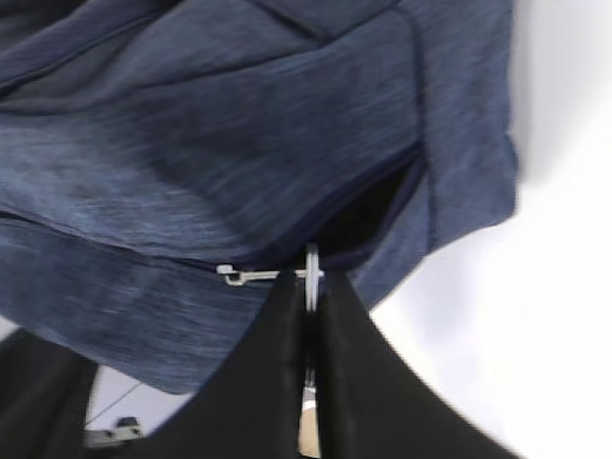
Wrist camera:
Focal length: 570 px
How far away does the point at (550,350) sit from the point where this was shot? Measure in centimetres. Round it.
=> Roughly 31cm from the viewpoint.
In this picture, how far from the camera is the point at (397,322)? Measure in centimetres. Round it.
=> 38cm, roughly.
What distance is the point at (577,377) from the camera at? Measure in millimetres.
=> 303mm.
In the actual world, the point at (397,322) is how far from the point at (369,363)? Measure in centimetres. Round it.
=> Best guess: 30cm.
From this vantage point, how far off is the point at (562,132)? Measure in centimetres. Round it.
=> Maybe 24cm.
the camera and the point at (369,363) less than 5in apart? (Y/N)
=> Y
